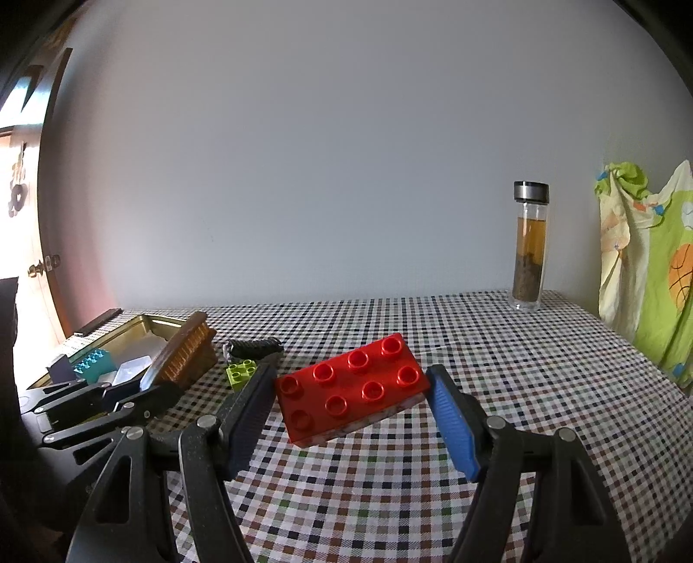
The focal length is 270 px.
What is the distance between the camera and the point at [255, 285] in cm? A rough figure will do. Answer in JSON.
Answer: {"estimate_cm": 47}
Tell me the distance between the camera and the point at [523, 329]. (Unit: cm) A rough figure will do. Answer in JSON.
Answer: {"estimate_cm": 30}
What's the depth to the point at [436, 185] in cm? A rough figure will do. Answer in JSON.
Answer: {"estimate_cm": 39}
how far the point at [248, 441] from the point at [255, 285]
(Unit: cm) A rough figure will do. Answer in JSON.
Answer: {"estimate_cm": 43}
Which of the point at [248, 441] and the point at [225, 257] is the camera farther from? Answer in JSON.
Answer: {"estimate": "point at [225, 257]"}
